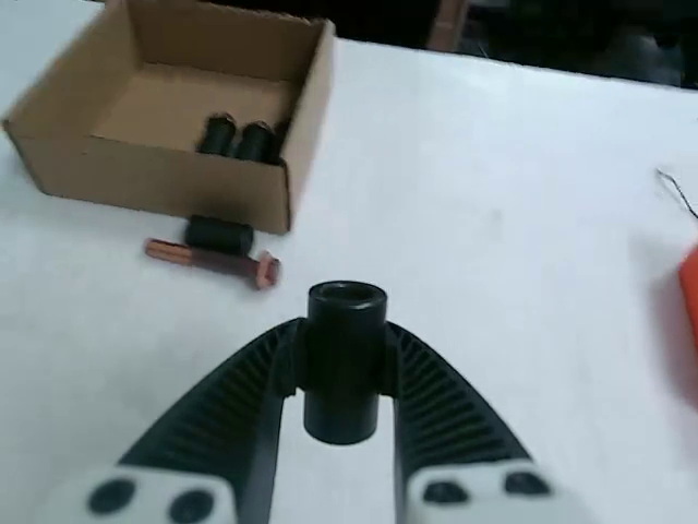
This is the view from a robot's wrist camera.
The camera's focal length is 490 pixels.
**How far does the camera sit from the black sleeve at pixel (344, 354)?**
12.7 cm

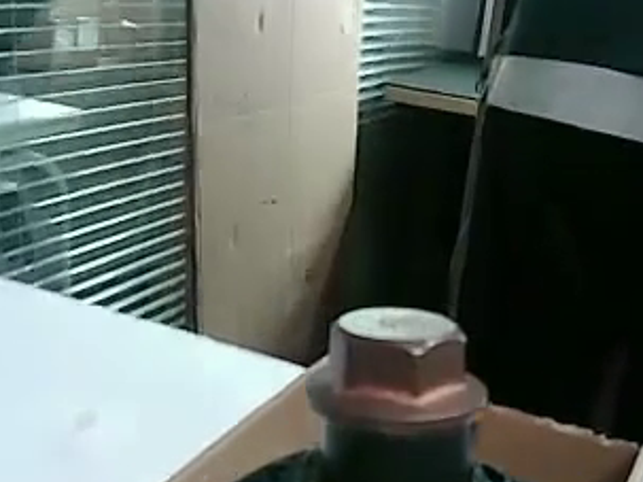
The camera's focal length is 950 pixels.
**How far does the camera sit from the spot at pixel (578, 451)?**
39.9 cm

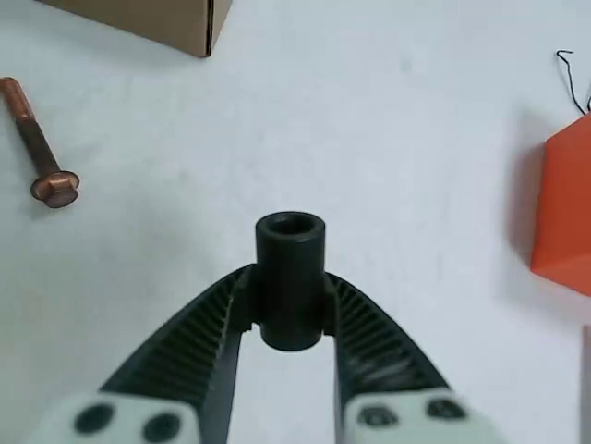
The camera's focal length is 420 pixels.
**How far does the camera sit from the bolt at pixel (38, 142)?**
20.3 cm

